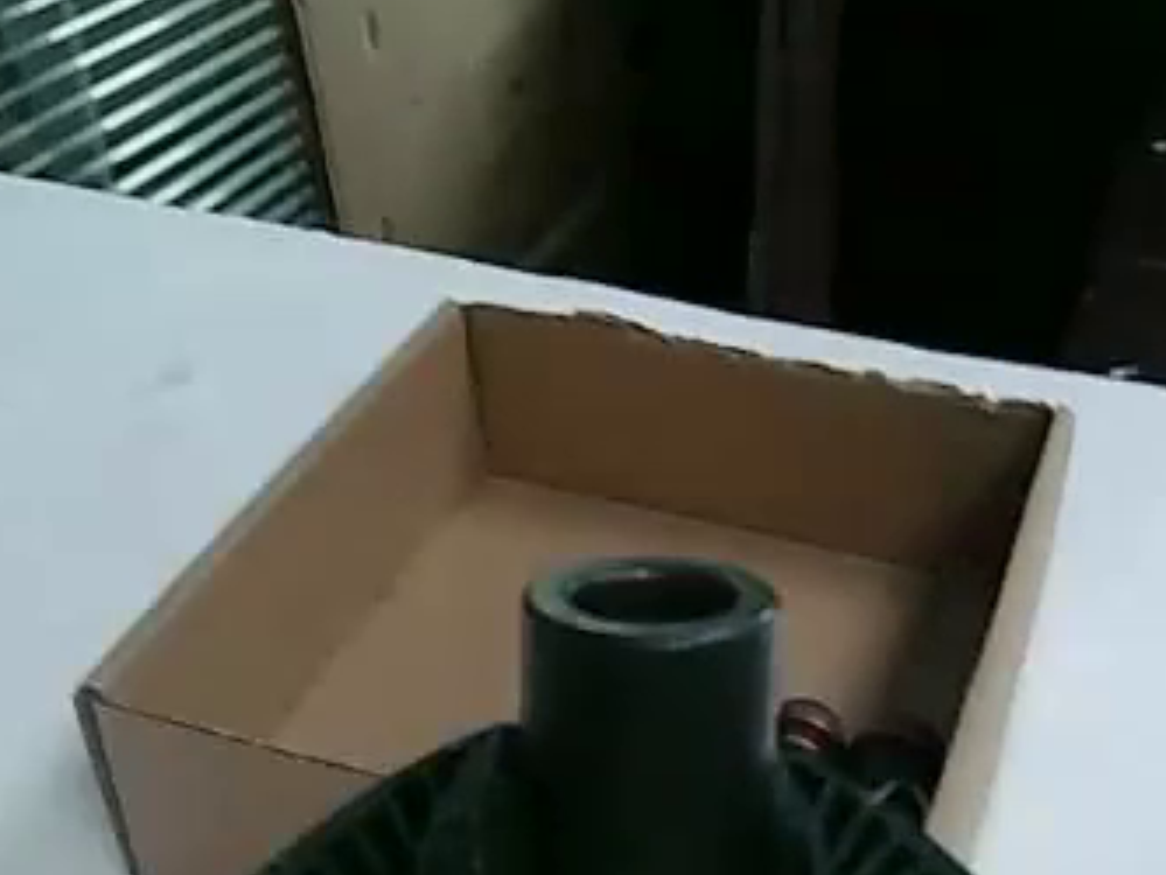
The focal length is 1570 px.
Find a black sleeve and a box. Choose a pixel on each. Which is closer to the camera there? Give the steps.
Black sleeve: pixel (649, 799), depth ≈ 12.6 cm
Box: pixel (243, 656), depth ≈ 32.6 cm
Comparison: 12.6 < 32.6
Closer: black sleeve
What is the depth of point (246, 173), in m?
1.339
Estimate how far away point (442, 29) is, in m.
1.463
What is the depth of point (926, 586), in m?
0.401
